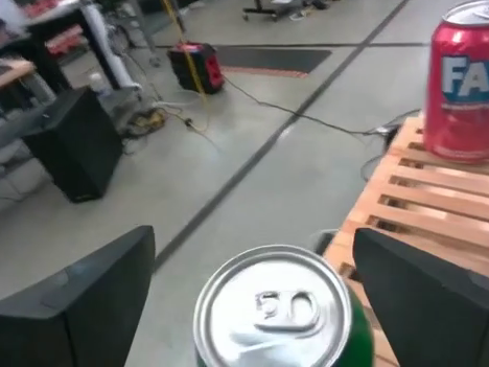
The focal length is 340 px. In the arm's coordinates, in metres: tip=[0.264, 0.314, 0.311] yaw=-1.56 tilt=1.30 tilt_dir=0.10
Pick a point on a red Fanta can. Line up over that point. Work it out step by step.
Red Fanta can: pixel (475, 76)
Where the gripper would land: (267, 270)
Gap right in the image ≈ 0.162 m
Gap up in the image ≈ 0.163 m
Image right, in the arm's axes = (cos(yaw), sin(yaw)) = (cos(-1.56), sin(-1.56)) = (0.011, -1.000)
Image up, in the arm's axes = (-sin(yaw), cos(yaw)) = (1.000, 0.011)
Move = gap right × image right + gap up × image up = 0.162 × (0.011, -1.000) + 0.163 × (1.000, 0.011) = (0.165, -0.160) m
New position = tip + move = (0.264, 0.314) + (0.165, -0.160) = (0.429, 0.154) m
Distance to move = √(0.165² + (-0.160)²) = 0.230 m
Lined up already (within 0.02 m)? 0.230 ≥ 0.02, so no
